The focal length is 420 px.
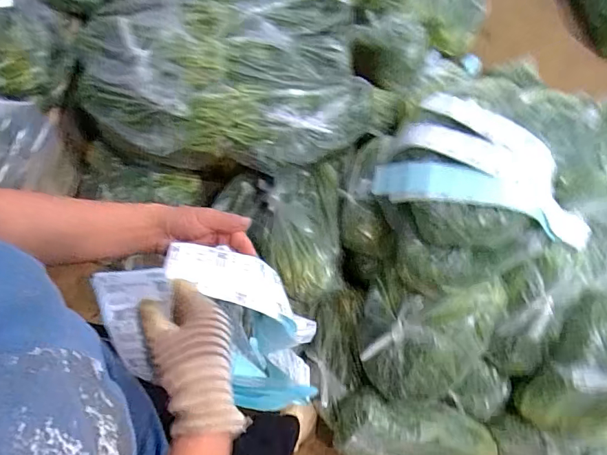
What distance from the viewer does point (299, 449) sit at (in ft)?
3.859

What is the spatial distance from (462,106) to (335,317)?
0.640m

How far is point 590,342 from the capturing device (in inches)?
37.94

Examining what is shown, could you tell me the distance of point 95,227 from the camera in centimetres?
45.4

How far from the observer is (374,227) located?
3.597 ft

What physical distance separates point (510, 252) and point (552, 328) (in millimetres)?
238

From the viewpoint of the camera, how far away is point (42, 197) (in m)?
0.432

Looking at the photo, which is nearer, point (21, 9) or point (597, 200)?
point (21, 9)

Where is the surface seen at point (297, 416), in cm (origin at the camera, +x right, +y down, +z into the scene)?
(-1.6, 53.0, 116.9)

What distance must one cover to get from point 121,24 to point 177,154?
348 millimetres

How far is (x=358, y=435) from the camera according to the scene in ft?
3.434

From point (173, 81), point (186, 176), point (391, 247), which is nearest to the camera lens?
point (173, 81)

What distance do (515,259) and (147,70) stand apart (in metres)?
0.966

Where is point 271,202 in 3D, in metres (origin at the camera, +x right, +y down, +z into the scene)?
(-0.087, -0.068, 1.134)

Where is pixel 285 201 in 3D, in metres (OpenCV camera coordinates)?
(-0.047, -0.069, 1.125)

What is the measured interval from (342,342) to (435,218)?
1.442 ft

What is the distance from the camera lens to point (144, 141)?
1.062 metres

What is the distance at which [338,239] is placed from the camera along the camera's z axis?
119.7 centimetres

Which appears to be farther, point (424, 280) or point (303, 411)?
point (303, 411)

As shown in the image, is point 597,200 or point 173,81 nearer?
point 173,81

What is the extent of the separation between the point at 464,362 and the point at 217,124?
2.706ft

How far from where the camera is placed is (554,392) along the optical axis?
1.048 metres

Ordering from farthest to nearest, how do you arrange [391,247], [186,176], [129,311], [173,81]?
[186,176] > [391,247] > [173,81] > [129,311]
